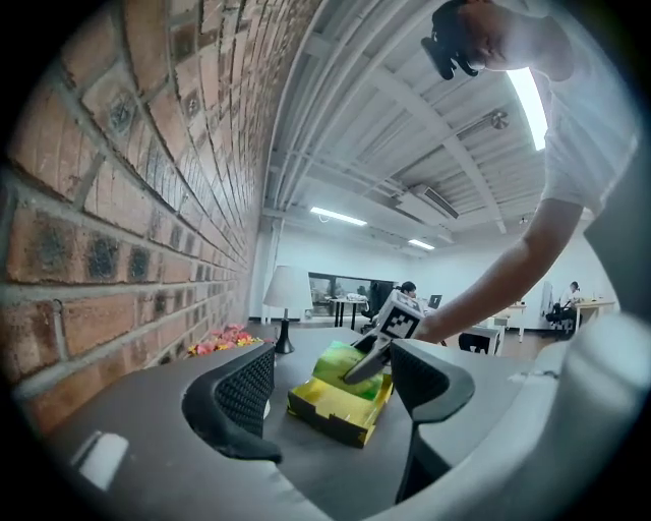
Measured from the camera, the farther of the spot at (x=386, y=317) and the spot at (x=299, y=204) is the spot at (x=299, y=204).
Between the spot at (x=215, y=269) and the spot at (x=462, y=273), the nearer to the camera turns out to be the spot at (x=215, y=269).
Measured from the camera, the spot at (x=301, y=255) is 3.75m away.
